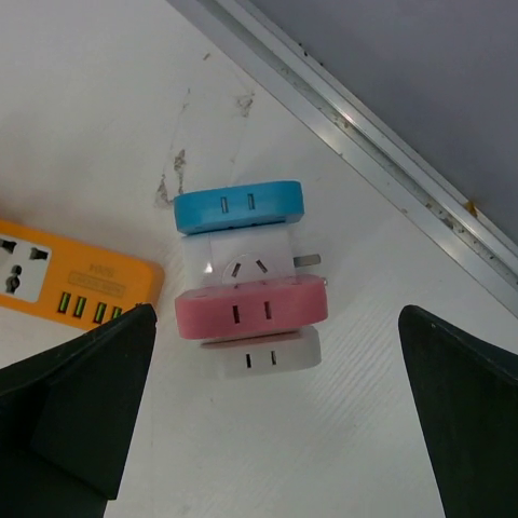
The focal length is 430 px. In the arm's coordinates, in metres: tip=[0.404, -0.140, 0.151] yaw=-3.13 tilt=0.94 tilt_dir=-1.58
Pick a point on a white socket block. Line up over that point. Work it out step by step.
White socket block: pixel (289, 351)
Going straight down, the gripper lands at: (275, 313)
Error right in the picture ~ 0.008 m
Error up in the picture ~ -0.021 m
Picture right, in the arm's axes = (cos(yaw), sin(yaw)) = (cos(-3.13), sin(-3.13)) = (-1.000, -0.012)
Picture up, in the arm's axes = (-sin(yaw), cos(yaw)) = (0.012, -1.000)
Move = error right * picture right + error up * picture up = 0.008 * (-1.000, -0.012) + (-0.021) * (0.012, -1.000) = (-0.008, 0.021) m
New position = tip + move = (0.404, -0.140) + (-0.008, 0.021) = (0.396, -0.119) m
Distance to move = sqrt((-0.008)**2 + 0.021**2) = 0.022 m
Lined up before the move (within 0.02 m)? 0.022 >= 0.02, so no
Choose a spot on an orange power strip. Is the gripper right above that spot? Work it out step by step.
Orange power strip: pixel (62, 280)
Going straight down, the gripper lands at: (275, 313)
Error right in the picture ~ -0.126 m
Error up in the picture ~ 0.016 m
Picture right, in the arm's axes = (cos(yaw), sin(yaw)) = (cos(-3.13), sin(-3.13)) = (-1.000, -0.012)
Picture up, in the arm's axes = (-sin(yaw), cos(yaw)) = (0.012, -1.000)
Move = error right * picture right + error up * picture up = -0.126 * (-1.000, -0.012) + 0.016 * (0.012, -1.000) = (0.126, -0.014) m
New position = tip + move = (0.404, -0.140) + (0.126, -0.014) = (0.530, -0.154) m
Distance to move = sqrt(0.126**2 + (-0.014)**2) = 0.127 m
Lined up (within 0.02 m)? 0.127 >= 0.02, so no
